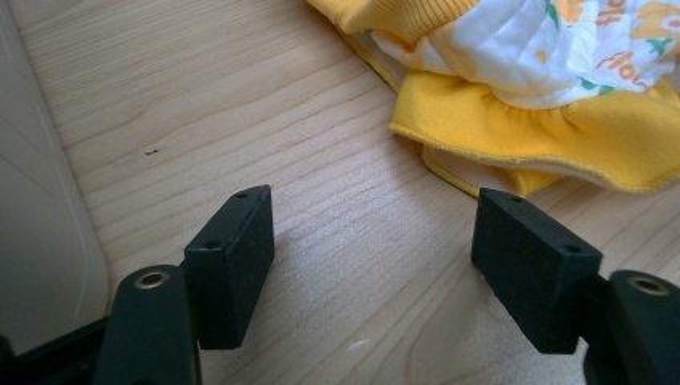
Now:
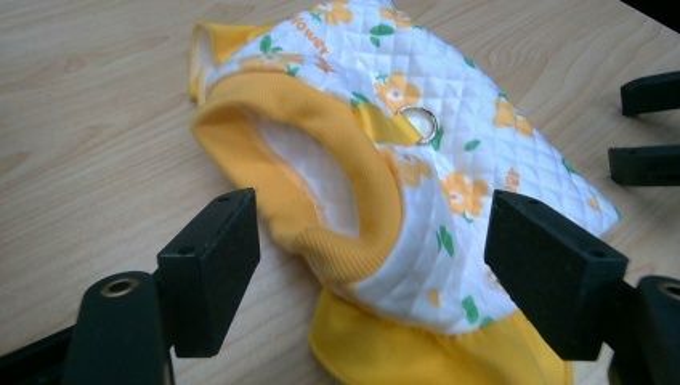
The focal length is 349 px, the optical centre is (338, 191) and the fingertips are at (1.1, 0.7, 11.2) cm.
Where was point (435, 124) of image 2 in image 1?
out of view
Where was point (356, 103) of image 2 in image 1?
out of view
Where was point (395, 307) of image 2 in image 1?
[501, 51]
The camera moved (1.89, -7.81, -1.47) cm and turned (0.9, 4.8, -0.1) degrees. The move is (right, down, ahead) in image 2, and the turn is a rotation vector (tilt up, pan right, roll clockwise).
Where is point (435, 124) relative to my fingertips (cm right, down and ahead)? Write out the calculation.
Match in image 1: out of view, so can't triangulate
Depth ≈ 18.7 cm
Right of the camera = (x - centre x) × depth / focal length = (435 - 338) × 18.7 / 349 = 5.2 cm
Down from the camera = (y - centre y) × depth / focal length = (124 - 191) × 18.7 / 349 = -3.6 cm
From the fingertips = (right, down, depth) - fingertips = (5.2, -3.6, 18.7) - (1.1, 0.7, 11.2) = (4.1, -4.3, 7.5) cm
Between the fingers? no
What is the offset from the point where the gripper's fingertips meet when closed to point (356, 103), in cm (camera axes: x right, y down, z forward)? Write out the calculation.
Match in image 1: out of view, so can't triangulate
Depth ≈ 15.3 cm
Right of the camera = (x - centre x) × depth / focal length = (356 - 338) × 15.3 / 349 = 0.8 cm
Down from the camera = (y - centre y) × depth / focal length = (103 - 191) × 15.3 / 349 = -3.9 cm
From the fingertips = (right, down, depth) - fingertips = (0.8, -3.9, 15.3) - (1.1, 0.7, 11.2) = (-0.3, -4.6, 4.1) cm
Between the fingers? no
